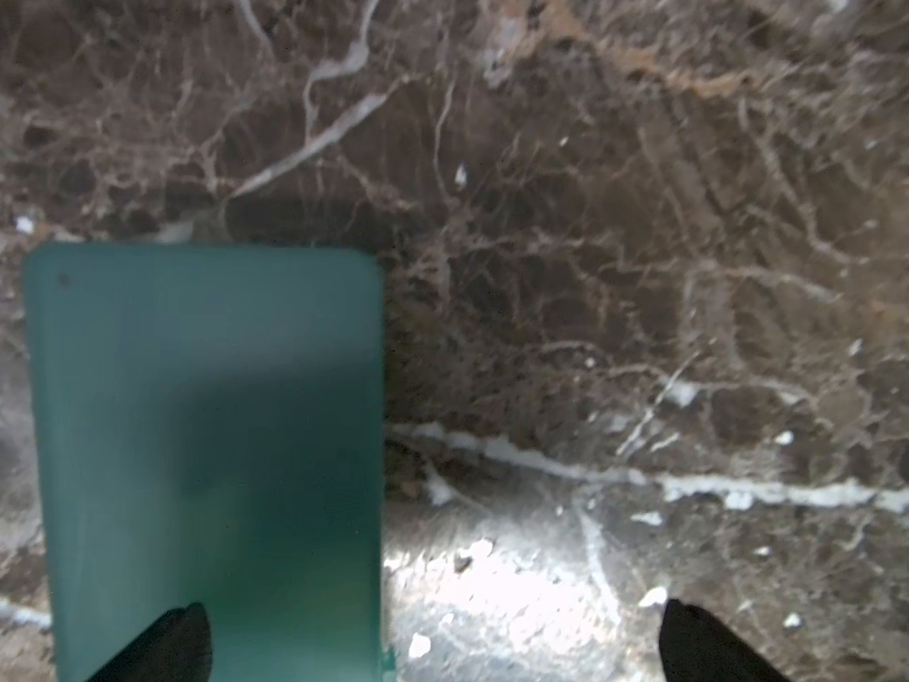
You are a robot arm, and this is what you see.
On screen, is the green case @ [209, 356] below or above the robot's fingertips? above
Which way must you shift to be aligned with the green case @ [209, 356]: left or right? left
